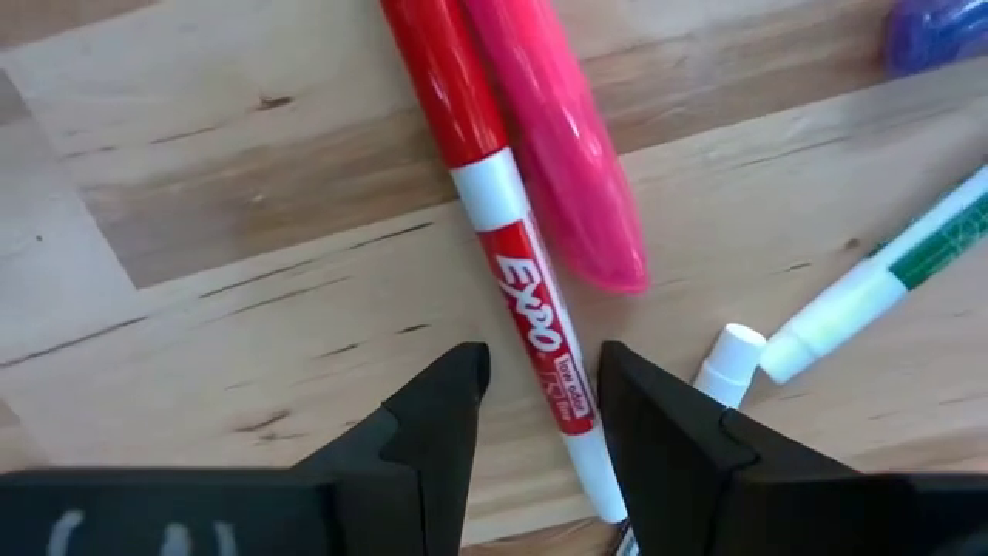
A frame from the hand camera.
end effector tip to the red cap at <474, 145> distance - 5.2cm
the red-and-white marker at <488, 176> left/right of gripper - left
